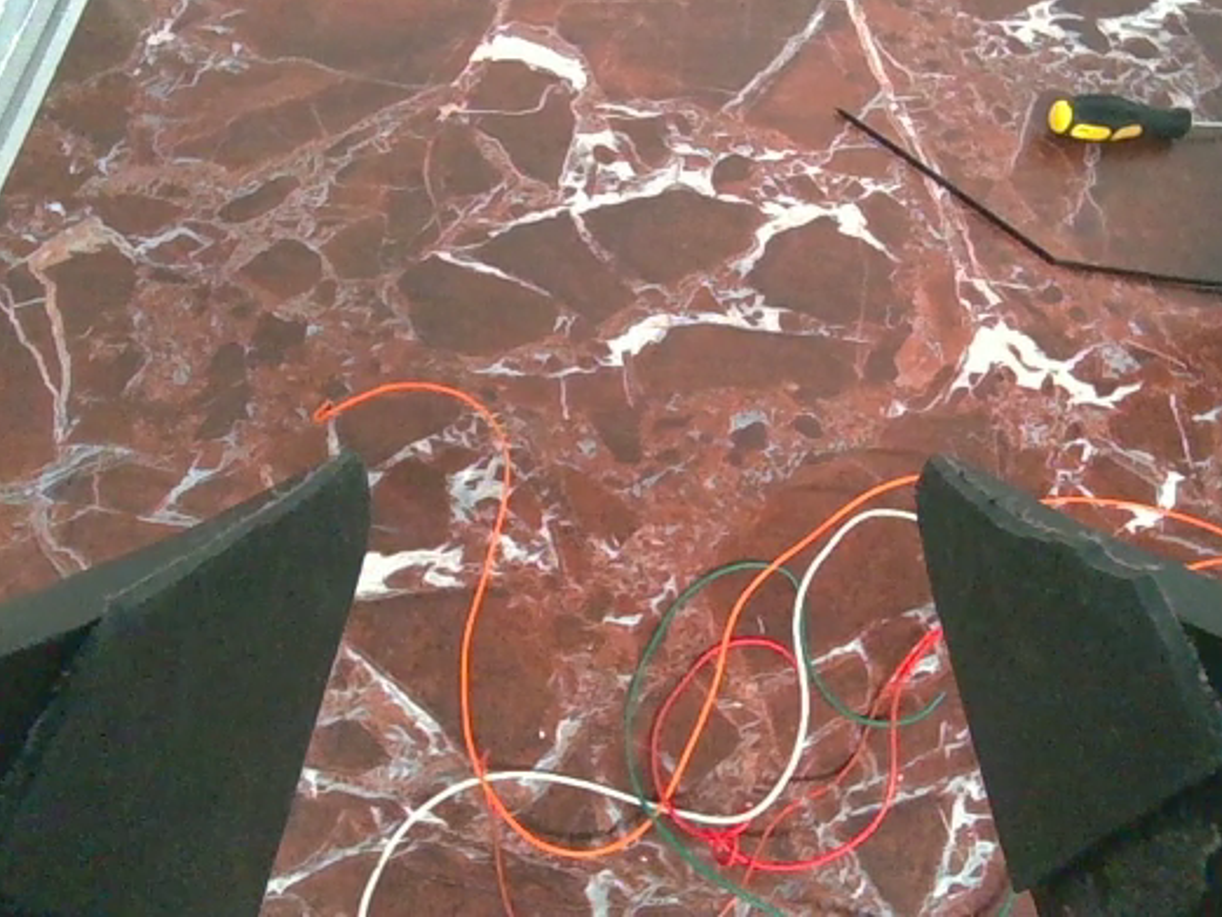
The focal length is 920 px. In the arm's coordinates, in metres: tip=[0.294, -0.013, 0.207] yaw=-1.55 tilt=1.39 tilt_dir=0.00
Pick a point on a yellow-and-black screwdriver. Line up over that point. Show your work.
Yellow-and-black screwdriver: pixel (1094, 118)
Where the gripper would land: (563, 689)
Error right in the picture: about 0.272 m
Error up in the picture: about 0.296 m
Picture right, in the arm's axes = (cos(yaw), sin(yaw)) = (cos(-1.55), sin(-1.55)) = (0.021, -1.000)
Picture up, in the arm's axes = (-sin(yaw), cos(yaw)) = (1.000, 0.021)
Move = error right * picture right + error up * picture up = 0.272 * (0.021, -1.000) + 0.296 * (1.000, 0.021) = (0.302, -0.266) m
Target = tip + move = (0.294, -0.013) + (0.302, -0.266) = (0.596, -0.279) m
Length of the move = sqrt(0.302^2 + (-0.266)^2) = 0.402 m
Lined up before moving (within 0.02 m)? 0.402 >= 0.02, so no
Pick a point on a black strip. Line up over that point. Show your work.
Black strip: pixel (995, 219)
Where the gripper would land: (563, 689)
Error right in the picture: about 0.213 m
Error up in the picture: about 0.238 m
Picture right, in the arm's axes = (cos(yaw), sin(yaw)) = (cos(-1.55), sin(-1.55)) = (0.021, -1.000)
Picture up, in the arm's axes = (-sin(yaw), cos(yaw)) = (1.000, 0.021)
Move = error right * picture right + error up * picture up = 0.213 * (0.021, -1.000) + 0.238 * (1.000, 0.021) = (0.242, -0.208) m
Target = tip + move = (0.294, -0.013) + (0.242, -0.208) = (0.536, -0.221) m
Length of the move = sqrt(0.242^2 + (-0.208)^2) = 0.319 m
Lined up before moving (within 0.02 m)? 0.319 >= 0.02, so no
